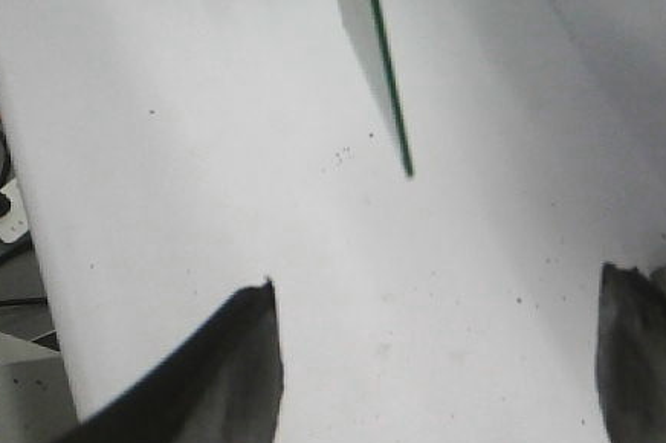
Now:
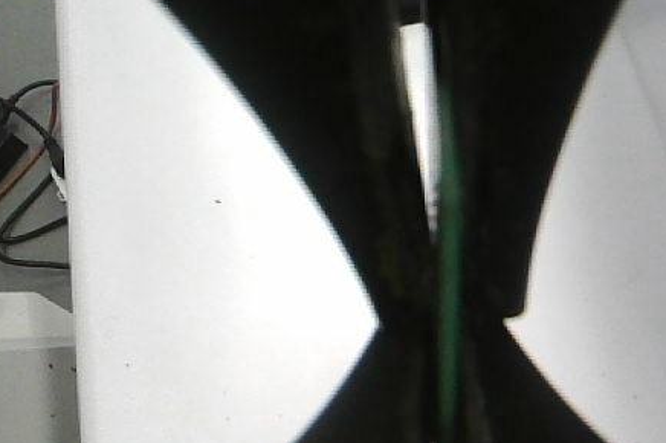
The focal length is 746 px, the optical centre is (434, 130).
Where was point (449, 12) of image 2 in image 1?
moved
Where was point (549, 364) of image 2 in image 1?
[475, 194]
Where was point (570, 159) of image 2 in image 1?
[466, 25]
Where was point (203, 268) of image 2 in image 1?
[148, 173]
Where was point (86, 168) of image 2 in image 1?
[18, 108]
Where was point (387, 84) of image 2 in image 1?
moved
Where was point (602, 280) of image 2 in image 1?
[510, 118]
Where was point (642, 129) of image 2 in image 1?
out of view
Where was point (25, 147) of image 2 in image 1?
out of view
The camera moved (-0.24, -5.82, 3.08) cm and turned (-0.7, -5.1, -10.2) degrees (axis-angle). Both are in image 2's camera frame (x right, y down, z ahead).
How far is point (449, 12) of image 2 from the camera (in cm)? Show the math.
In image 1: it moved, so can't triangulate
Estimated depth ≈ 6.6 cm
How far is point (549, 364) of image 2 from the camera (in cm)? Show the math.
In image 1: (475, 194)
Lens distortion: small
Corrected for the turn = (475, 194) rotated by (0.7, 5.1, 10.2) degrees = (530, 198)
Disparity in y = 198 - 364 = -166 px
Pixels from centre = 198 - 130 = 68 px
Depth = (focal length × move down - pixels from centre × move ahead) / disparity = (746 × (-5.82) - 68 × 3.08) / (-166) = (-4341.72 - 209.44) / (-166) = -4551.16 / (-166) = 27.4 cm
